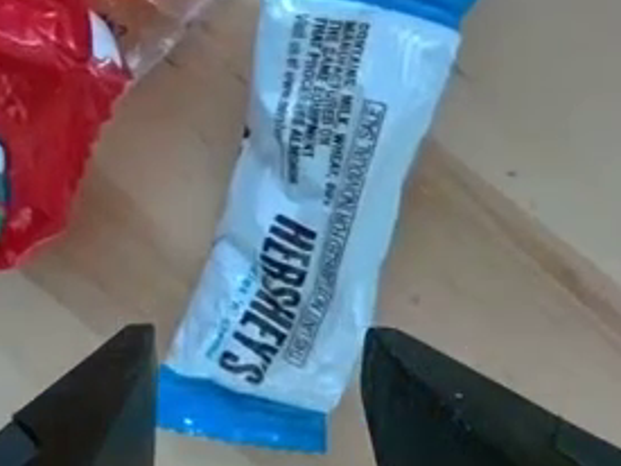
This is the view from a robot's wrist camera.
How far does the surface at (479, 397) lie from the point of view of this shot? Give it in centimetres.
About 8.4 cm
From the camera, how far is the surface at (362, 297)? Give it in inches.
About 4.7 in
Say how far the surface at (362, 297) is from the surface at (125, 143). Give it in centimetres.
About 5.5 cm
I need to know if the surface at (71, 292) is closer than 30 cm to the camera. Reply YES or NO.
YES
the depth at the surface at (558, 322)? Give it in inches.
About 5.0 in
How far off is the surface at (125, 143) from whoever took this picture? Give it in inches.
About 5.4 in
